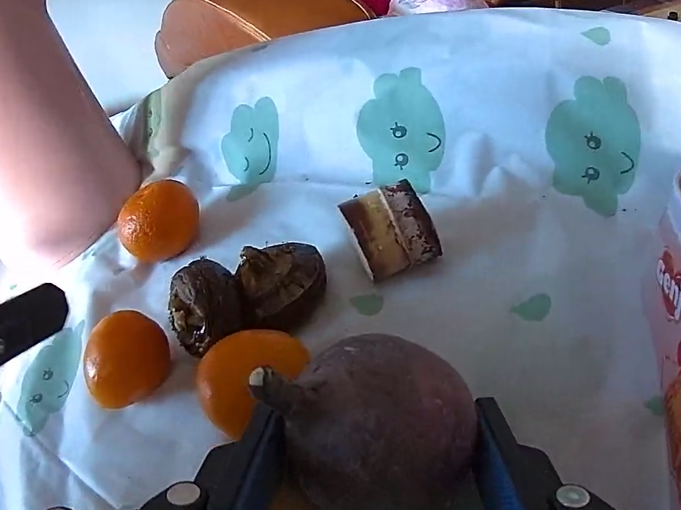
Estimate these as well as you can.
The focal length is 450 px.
Operator: Give a pixel on a purple fruit, and its distance along the optical axis in centimeters. Return JSON.
Robot: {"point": [384, 433], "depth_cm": 9.3}
